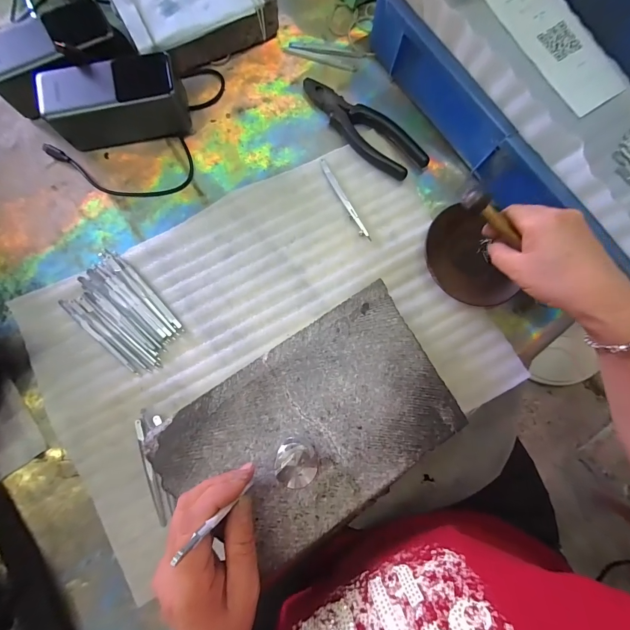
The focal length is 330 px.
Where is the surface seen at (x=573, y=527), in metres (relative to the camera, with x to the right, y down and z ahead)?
(0.707, 0.580, 0.897)

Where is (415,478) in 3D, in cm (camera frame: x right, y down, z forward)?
(11.6, 18.8, 37.8)

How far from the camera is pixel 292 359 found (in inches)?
11.29

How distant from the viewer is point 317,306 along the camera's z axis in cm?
35.2

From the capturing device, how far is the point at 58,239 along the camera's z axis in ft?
1.141

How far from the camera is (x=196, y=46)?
369 millimetres

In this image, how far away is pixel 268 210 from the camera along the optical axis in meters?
0.366

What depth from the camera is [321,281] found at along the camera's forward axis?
0.356 metres

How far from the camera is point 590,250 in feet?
0.867

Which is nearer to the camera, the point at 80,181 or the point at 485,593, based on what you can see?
the point at 485,593

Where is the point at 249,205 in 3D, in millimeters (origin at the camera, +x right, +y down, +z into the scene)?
(-72, -121, 364)

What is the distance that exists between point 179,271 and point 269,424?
7.33 inches

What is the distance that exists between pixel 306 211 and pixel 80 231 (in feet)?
0.795

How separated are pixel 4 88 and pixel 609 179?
0.675m

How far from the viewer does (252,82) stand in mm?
386

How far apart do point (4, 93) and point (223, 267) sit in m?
0.277

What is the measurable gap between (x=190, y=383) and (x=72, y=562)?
19.3cm

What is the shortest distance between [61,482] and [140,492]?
0.075 m

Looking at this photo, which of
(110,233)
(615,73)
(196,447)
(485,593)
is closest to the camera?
(485,593)

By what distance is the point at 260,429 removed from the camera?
27.8 centimetres

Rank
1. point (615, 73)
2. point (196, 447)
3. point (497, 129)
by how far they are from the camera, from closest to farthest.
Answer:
point (196, 447) → point (497, 129) → point (615, 73)

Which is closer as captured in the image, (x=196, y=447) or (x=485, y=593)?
(x=485, y=593)

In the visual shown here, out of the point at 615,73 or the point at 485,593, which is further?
the point at 615,73
